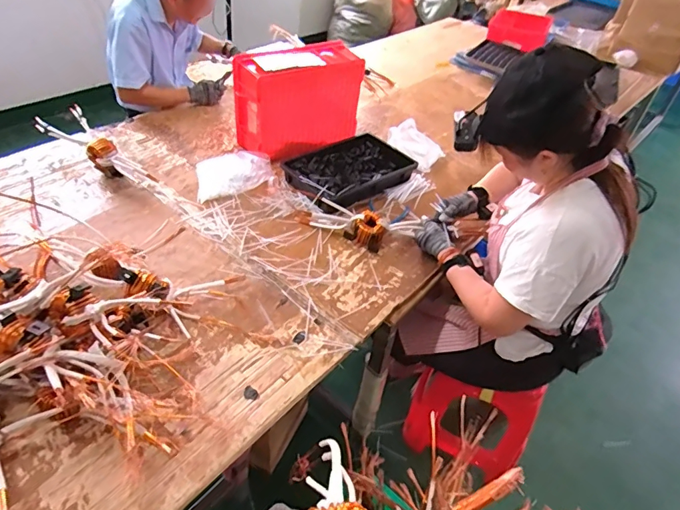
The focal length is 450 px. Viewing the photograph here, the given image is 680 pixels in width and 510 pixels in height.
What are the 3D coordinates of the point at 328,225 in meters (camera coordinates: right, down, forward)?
(-0.032, -0.080, 1.209)

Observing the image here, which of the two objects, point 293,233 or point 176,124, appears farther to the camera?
point 176,124

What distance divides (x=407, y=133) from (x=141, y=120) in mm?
939

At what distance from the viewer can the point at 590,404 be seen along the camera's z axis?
5.569ft

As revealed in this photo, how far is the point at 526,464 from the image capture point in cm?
145.9

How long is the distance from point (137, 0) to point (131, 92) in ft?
0.981

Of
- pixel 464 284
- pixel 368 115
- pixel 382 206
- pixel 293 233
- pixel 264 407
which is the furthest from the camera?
pixel 368 115

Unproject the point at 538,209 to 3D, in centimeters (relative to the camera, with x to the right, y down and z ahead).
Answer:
(41.2, -9.5, 92.7)

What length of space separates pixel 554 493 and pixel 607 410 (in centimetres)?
47.9

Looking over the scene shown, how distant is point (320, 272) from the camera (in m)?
1.095

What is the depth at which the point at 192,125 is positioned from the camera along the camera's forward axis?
1.599 m

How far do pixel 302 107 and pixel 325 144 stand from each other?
0.152 m

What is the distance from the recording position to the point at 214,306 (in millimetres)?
993

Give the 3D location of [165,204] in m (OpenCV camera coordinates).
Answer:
(-0.486, -0.141, 1.247)

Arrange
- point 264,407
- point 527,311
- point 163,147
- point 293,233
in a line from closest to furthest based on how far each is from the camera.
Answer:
point 264,407 < point 527,311 < point 293,233 < point 163,147

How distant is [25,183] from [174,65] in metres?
0.706

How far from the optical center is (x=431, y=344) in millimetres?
1207

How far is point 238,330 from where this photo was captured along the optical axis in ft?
3.105

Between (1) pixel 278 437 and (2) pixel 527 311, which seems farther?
(1) pixel 278 437

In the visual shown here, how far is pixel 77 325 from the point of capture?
2.574 feet

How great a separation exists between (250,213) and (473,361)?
0.718 m

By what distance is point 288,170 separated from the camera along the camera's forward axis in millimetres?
1365

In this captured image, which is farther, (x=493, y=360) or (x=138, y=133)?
(x=138, y=133)
